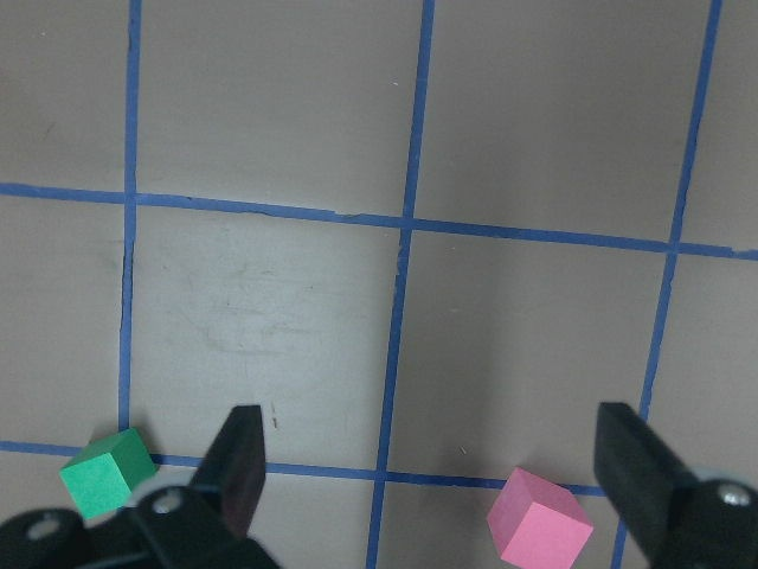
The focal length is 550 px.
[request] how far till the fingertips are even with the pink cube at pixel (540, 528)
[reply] ~27.2 cm
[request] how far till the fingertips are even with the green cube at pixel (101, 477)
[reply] ~25.9 cm
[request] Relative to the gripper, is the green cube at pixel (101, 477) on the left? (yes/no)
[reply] yes
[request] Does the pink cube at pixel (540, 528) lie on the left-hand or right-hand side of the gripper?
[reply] right
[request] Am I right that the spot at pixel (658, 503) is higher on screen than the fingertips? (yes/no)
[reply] no
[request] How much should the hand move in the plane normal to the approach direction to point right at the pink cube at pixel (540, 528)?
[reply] 11.2 cm right and 23.0 cm down
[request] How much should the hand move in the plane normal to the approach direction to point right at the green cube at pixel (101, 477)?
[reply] 25.4 cm left and 18.0 cm down
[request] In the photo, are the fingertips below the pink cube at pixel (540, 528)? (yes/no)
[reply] no
